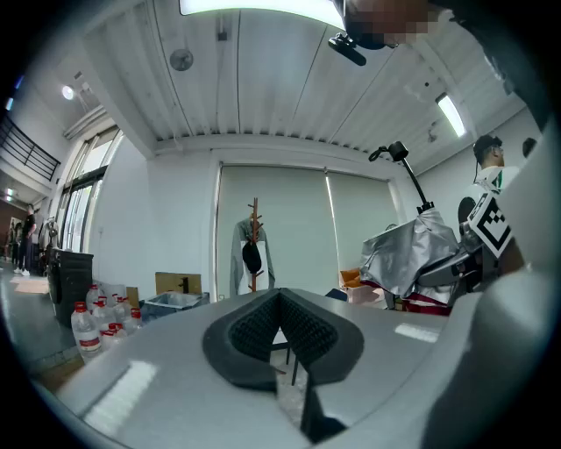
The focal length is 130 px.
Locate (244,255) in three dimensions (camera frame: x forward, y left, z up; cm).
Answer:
(96.4, 26.6, -24.5)

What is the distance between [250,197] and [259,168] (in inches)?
20.56

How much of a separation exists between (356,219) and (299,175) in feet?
4.203

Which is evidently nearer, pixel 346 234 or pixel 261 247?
pixel 261 247

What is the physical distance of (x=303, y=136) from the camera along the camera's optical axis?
1.896 m

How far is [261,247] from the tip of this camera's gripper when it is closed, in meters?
1.114

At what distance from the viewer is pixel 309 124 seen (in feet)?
5.383

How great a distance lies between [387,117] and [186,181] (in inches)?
119.17

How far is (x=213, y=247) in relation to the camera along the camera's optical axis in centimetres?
146.1

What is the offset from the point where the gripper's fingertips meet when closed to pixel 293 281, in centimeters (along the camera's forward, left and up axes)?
(157.5, -16.4, -73.6)

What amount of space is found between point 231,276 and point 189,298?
27.75 inches

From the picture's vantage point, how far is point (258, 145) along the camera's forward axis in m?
1.755

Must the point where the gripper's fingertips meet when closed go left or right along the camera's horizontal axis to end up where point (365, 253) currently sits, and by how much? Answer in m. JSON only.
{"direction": "right", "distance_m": 0.197}

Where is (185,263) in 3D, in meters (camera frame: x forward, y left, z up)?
(1.255, 1.054, -0.449)

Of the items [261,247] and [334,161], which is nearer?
[261,247]

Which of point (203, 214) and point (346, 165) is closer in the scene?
point (203, 214)

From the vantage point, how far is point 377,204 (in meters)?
2.456

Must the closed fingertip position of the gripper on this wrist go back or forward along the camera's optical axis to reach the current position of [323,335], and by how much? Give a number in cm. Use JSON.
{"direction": "back", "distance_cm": 5.2}

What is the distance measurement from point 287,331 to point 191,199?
177.9 cm

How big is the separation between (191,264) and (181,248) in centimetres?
22.2

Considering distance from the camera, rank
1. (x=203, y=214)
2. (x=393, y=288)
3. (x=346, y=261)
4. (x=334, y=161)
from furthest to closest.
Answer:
1. (x=334, y=161)
2. (x=346, y=261)
3. (x=203, y=214)
4. (x=393, y=288)

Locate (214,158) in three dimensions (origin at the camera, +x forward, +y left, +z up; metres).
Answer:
(1.639, 0.926, 0.913)

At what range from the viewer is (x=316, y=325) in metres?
0.064

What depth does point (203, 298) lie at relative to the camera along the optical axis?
1.092 metres

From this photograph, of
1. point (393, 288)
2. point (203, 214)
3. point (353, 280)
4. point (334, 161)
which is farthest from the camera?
point (334, 161)

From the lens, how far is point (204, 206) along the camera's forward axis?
4.729 ft

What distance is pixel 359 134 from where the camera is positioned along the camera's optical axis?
180.4cm
